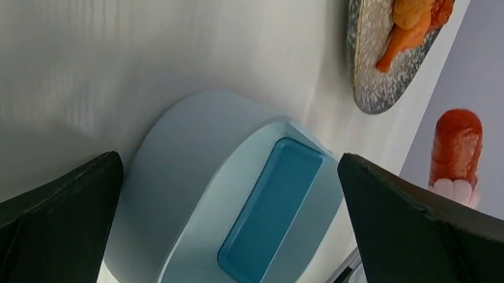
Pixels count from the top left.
Prompt: Which way should the camera turn, right or left, for the speckled plate at pixel (380,23) to still be visible after whatever is at the centre of the current view has left the frame?
Response: right

Prompt: Suppose the planner mirrors the frame horizontally. Which side, right or left, holds the speckled plate at pixel (380,23)?
Response: left

